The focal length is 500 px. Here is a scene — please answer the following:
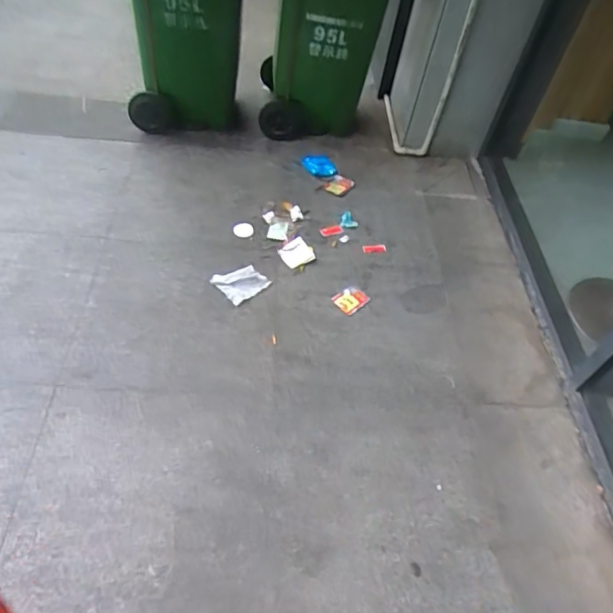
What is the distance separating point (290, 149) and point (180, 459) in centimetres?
121.3

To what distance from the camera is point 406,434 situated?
1360 mm

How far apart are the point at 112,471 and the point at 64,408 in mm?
234

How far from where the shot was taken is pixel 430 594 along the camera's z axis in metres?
1.12

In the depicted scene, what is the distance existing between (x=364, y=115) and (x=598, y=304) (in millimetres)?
1112

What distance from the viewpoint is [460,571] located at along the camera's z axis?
3.814 ft

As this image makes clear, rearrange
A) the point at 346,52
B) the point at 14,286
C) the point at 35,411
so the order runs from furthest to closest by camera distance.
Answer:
the point at 346,52 > the point at 14,286 > the point at 35,411

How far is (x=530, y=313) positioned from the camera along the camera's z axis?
162.7cm

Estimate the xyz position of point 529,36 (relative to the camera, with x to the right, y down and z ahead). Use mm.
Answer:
(830, -1006, 1883)

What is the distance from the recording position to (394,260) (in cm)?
172.7

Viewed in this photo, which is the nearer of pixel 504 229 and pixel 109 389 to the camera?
pixel 109 389

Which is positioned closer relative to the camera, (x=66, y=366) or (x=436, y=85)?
(x=66, y=366)

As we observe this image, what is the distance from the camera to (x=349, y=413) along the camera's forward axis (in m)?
1.36

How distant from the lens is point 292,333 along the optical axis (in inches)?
58.16

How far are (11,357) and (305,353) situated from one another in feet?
2.64

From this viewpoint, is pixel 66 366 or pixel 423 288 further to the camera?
pixel 423 288

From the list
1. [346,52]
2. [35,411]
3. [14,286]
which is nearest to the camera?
[35,411]

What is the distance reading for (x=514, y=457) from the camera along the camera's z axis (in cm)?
135.7

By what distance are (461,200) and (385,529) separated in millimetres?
1304

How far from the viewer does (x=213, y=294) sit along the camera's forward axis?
159.1 centimetres

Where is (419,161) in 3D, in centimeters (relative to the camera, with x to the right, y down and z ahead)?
(46.4, -59.3, 206.4)

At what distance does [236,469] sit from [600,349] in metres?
1.01

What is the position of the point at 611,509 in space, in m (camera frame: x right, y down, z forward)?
(0.784, 0.523, 1.280)
